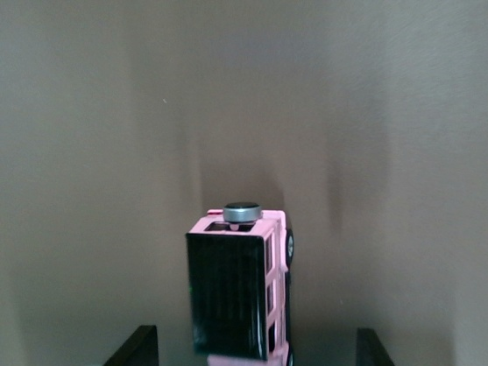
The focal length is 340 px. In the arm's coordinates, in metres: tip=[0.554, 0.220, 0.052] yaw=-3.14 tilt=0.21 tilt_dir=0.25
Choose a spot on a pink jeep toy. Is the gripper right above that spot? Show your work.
Pink jeep toy: at (240, 245)
Where the gripper would land: (260, 333)
Error right in the picture: about -0.009 m
Error up in the picture: about 0.043 m
Picture right, in the arm's axes = (cos(yaw), sin(yaw)) = (cos(-3.14), sin(-3.14)) = (-1.000, -0.002)
Picture up, in the arm's axes = (-sin(yaw), cos(yaw)) = (0.002, -1.000)
Move = error right * picture right + error up * picture up = -0.009 * (-1.000, -0.002) + 0.043 * (0.002, -1.000) = (0.009, -0.043) m
Goal = tip + move = (0.554, 0.220) + (0.009, -0.043) = (0.563, 0.177) m
Length of the move = sqrt(0.009^2 + (-0.043)^2) = 0.044 m
Lined up (within 0.02 m)? 0.044 >= 0.02, so no
